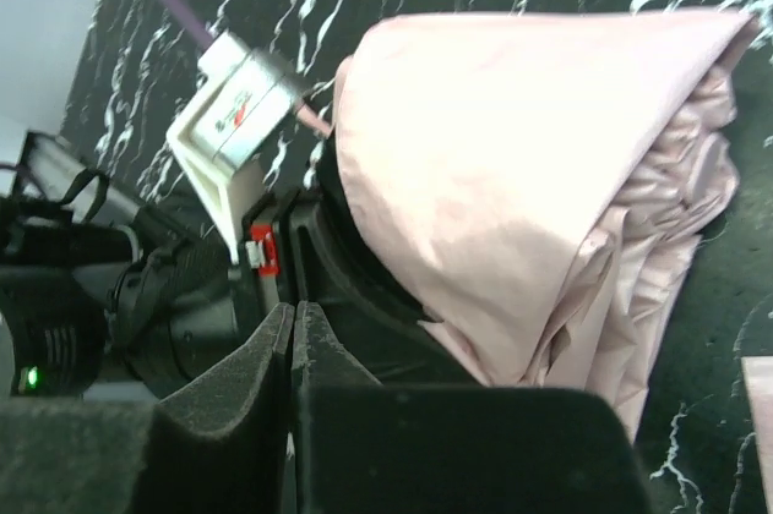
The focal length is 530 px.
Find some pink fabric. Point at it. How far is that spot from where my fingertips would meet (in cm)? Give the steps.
Where the fingertips would meet: pixel (292, 315), depth ~ 14.9 cm
Pink fabric: pixel (538, 170), depth ~ 16.6 cm
Ahead = object depth - fingertip depth = 16.6 - 14.9 = 1.7 cm
Right of the fingertips ~ 7.6 cm
Down from the fingertips ~ -4.3 cm
Total distance = sqrt(ahead**2 + right**2 + down**2) = sqrt(1.7**2 + 7.6**2 + (-4.3)**2) = 8.9 cm
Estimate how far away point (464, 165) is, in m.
0.180
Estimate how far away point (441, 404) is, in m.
0.034
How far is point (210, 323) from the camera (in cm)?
21.4
